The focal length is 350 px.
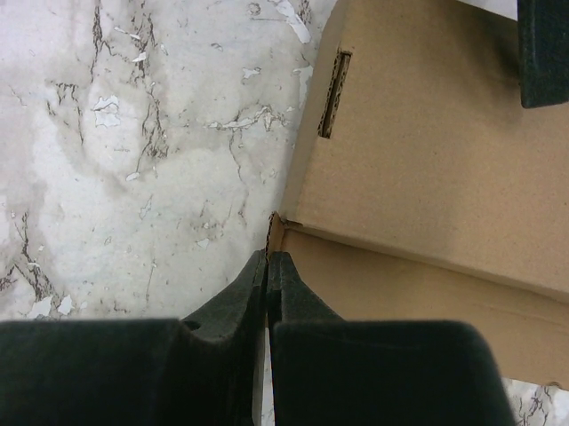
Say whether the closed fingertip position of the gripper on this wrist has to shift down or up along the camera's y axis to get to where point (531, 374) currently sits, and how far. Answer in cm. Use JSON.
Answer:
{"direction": "down", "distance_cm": 6.2}

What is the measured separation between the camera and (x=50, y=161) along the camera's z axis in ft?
0.517

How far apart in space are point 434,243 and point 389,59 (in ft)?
0.210

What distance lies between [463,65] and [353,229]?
6.8cm

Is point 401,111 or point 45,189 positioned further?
point 45,189

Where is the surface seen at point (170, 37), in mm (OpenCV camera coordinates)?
(-54, -82, 161)

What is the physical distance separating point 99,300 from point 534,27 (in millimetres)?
192

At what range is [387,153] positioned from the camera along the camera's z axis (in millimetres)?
116

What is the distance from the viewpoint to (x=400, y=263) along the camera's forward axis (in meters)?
0.159

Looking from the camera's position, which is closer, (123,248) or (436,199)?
(436,199)

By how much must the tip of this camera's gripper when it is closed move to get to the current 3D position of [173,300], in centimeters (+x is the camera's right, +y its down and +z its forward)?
(-4.6, 2.2, 1.6)

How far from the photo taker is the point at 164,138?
16.2 centimetres

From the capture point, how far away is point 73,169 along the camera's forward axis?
159mm

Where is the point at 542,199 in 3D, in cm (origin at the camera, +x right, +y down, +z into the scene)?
(9.2, -0.6, 12.4)

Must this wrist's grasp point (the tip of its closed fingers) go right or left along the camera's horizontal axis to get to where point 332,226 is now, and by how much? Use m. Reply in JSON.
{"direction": "right", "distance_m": 0.022}

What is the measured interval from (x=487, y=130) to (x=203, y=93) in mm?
120

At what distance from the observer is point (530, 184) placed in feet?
0.403

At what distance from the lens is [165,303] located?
0.541 feet

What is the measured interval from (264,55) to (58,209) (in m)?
0.120

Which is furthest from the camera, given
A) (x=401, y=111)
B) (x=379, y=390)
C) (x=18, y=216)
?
(x=18, y=216)

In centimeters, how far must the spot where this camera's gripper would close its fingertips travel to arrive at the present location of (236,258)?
2.5

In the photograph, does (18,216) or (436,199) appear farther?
(18,216)

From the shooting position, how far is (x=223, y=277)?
0.548 ft

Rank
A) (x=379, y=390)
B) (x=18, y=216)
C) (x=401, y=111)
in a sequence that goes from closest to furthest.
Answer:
(x=379, y=390) < (x=401, y=111) < (x=18, y=216)

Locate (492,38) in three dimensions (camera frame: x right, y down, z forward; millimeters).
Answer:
(71, -61, 119)

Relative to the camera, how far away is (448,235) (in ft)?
0.391

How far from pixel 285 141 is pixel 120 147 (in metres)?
0.077
